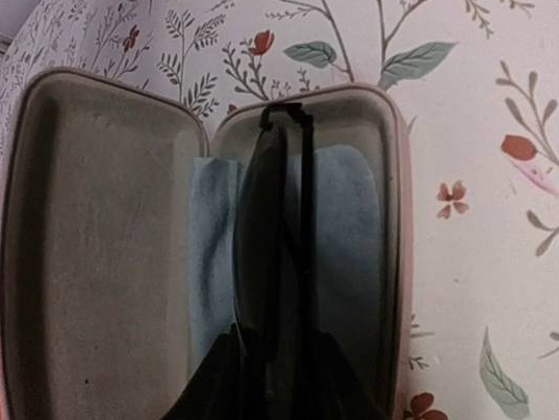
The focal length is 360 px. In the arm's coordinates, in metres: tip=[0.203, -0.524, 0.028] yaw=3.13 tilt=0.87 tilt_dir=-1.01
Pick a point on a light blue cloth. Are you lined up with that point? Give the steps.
Light blue cloth: pixel (350, 232)
Spot straight below the gripper: (291, 341)
Offset right in the picture ≈ 0.018 m
Offset up in the picture ≈ 0.033 m
Picture right, in the arm's axes = (cos(yaw), sin(yaw)) = (cos(3.13), sin(3.13)) = (-1.000, 0.012)
Picture up, in the arm's axes = (-sin(yaw), cos(yaw)) = (-0.012, -1.000)
Move = offset right × picture right + offset up × picture up = 0.018 × (-1.000, 0.012) + 0.033 × (-0.012, -1.000) = (-0.018, -0.033) m
Goal = tip + move = (0.203, -0.524) + (-0.018, -0.033) = (0.185, -0.557) m
Distance to move = √((-0.018)² + (-0.033)²) = 0.038 m
Lined up (within 0.02 m)? 0.038 ≥ 0.02, so no
